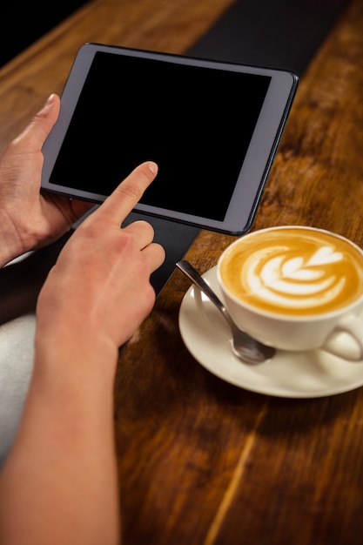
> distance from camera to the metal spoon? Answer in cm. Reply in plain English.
Close to 67.6 cm.
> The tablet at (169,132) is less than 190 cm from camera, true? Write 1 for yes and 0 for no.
1
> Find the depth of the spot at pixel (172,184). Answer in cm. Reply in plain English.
Estimated at 78.1 cm.
